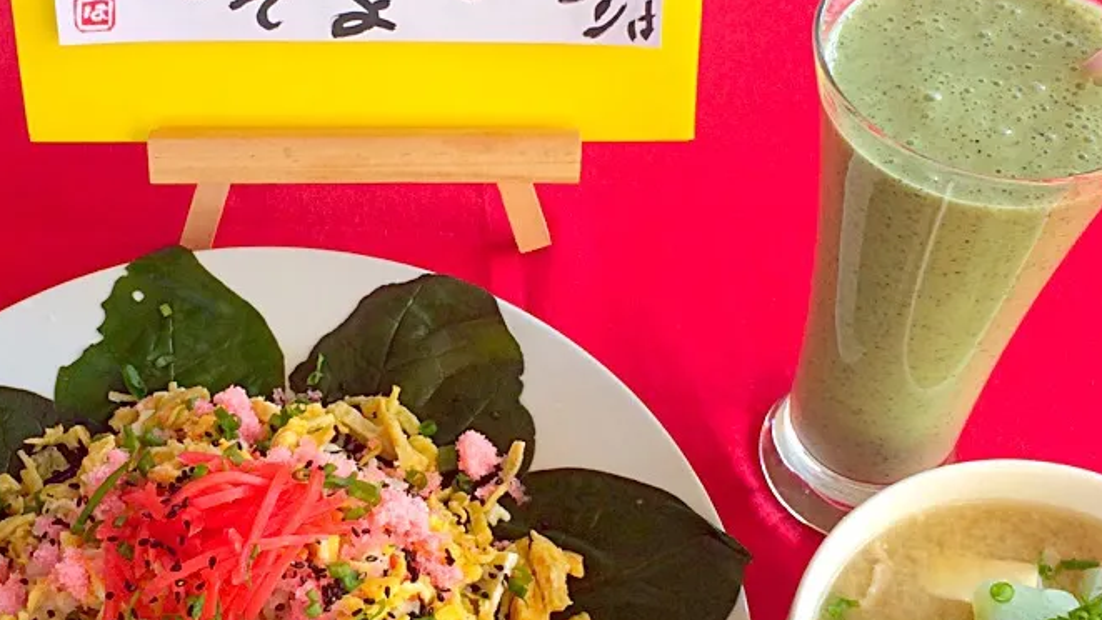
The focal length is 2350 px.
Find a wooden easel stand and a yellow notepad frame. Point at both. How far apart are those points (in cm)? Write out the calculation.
Wooden easel stand: at (364, 165), depth ≈ 65.4 cm
Yellow notepad frame: at (349, 67), depth ≈ 63.5 cm
Gap across the image ≈ 2.6 cm
Depth gap = 65.4 − 63.5 = 1.9 cm
Straight-line distance = √(gap across the image² + depth gap²) = √(2.6² + 1.9²) = 3.2 cm
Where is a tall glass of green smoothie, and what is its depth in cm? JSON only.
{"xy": [946, 189], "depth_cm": 57.4}
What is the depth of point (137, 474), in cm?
60.5
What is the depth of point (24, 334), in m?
0.653
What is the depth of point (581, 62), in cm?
63.1
